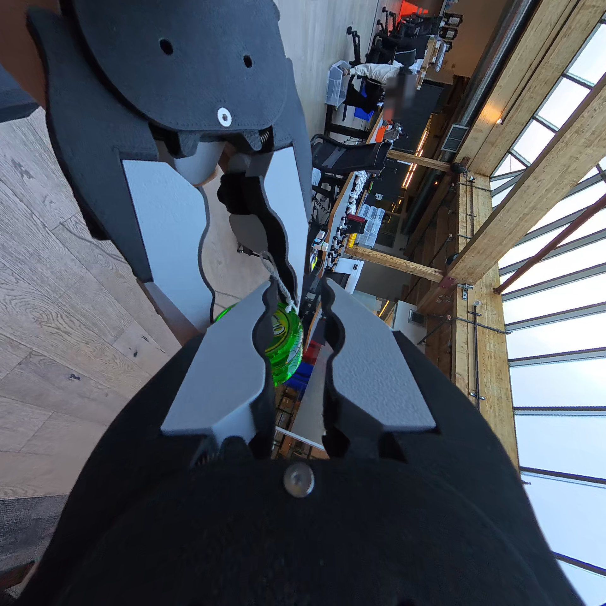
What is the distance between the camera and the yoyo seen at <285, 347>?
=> approximately 14.3cm
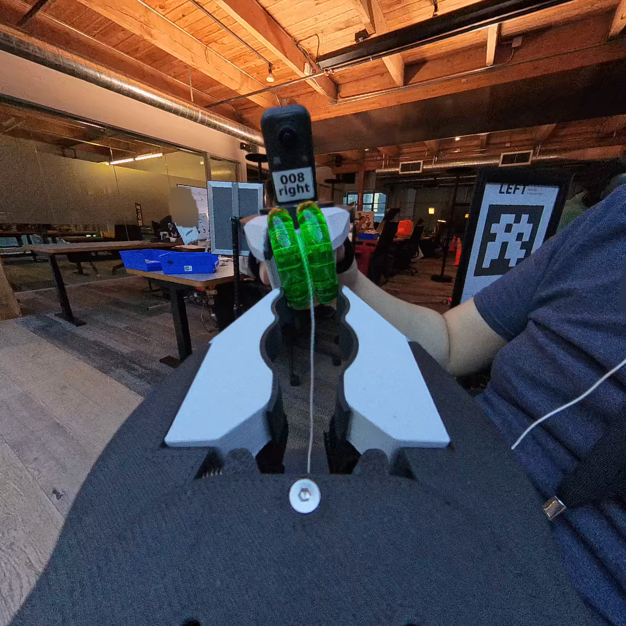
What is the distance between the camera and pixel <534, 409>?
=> approximately 24.0cm
